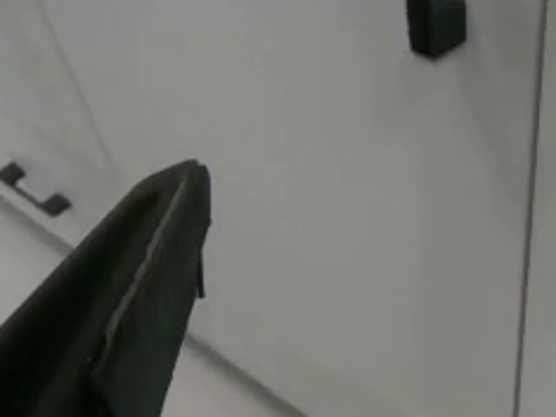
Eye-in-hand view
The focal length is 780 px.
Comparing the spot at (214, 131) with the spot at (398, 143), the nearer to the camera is the spot at (398, 143).
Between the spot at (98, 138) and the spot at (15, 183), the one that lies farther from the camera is the spot at (15, 183).
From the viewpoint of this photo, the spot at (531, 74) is 28.3 centimeters away.
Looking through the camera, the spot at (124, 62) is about 53.8 centimeters away.
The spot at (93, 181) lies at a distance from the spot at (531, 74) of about 52.2 centimeters.
